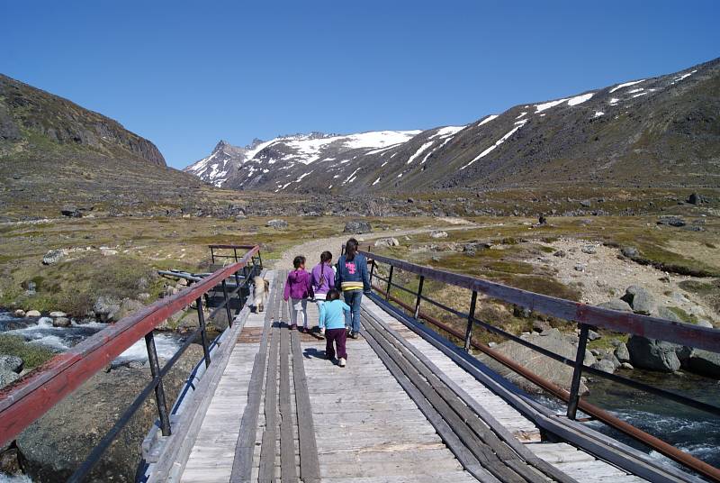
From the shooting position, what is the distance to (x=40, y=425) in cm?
851

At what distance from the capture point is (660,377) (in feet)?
50.2

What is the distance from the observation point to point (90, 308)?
21.9 meters

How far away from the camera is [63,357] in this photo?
2654 millimetres

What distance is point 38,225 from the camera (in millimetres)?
56469

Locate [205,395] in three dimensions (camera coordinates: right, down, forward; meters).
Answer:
(-2.01, 2.00, 5.34)

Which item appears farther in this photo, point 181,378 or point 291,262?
point 291,262

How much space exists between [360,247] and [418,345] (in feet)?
87.6

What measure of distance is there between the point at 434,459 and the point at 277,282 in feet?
44.6

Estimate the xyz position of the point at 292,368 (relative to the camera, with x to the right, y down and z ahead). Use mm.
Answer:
(-1095, 2064, 6691)

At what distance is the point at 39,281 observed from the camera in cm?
2533

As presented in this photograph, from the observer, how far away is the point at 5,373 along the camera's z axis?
12.2m

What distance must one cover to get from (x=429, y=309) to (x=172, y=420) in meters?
16.5

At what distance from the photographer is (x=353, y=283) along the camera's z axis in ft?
28.3

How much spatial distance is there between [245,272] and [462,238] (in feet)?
114

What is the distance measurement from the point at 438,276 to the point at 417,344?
1.68m

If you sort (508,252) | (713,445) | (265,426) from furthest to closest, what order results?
(508,252)
(713,445)
(265,426)

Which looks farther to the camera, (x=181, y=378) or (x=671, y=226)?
(x=671, y=226)

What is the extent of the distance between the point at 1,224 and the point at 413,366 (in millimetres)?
72511

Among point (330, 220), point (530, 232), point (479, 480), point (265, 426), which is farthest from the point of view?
point (330, 220)

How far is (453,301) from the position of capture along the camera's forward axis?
2175 centimetres

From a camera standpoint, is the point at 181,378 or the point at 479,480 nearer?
the point at 479,480

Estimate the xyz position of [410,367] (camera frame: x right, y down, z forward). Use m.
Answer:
(0.83, 2.05, 6.70)
